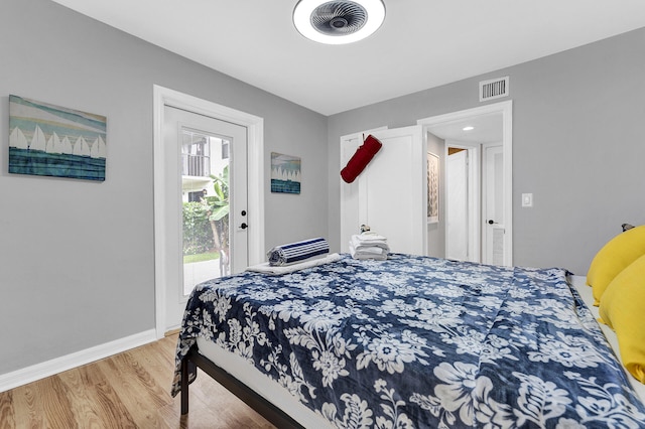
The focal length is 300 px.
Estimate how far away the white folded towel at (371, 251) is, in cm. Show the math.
Edges: (351, 252), (388, 252)
Actual span ≈ 28.3 cm
Span in pixels = 388 − 351 = 37 px
Distance = focal length × actual span / span in pixels = 300 × 28.3 / 37 = 229.5 cm
